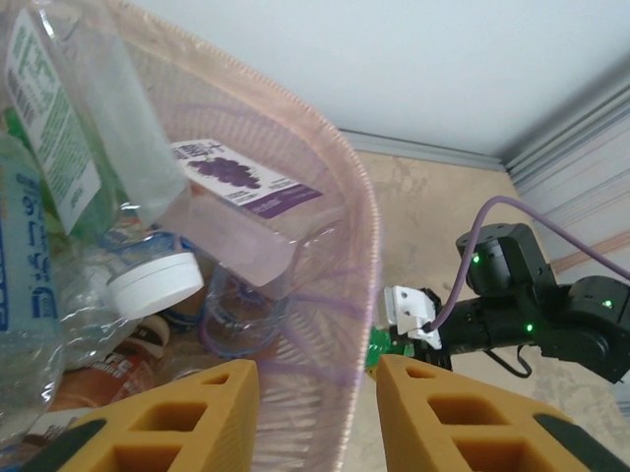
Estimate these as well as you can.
Q: Quick check: the purple grape label at (x=231, y=182) or the bin at (x=330, y=166), which is closer to the claw?
A: purple grape label
Q: Looking down the gripper's axis, how far ahead of the tips is the green label at (x=69, y=147)? Measure in mm. Digits only.
A: 106
Q: Is the gripper more to the left than the green label at (x=69, y=147) is? (Y/N)
A: N
Q: How big a vertical shift, in the gripper frame, aims the gripper at the green label at (x=69, y=147)? Measure in mm. Digits only. Use signs: + is down.
A: -30
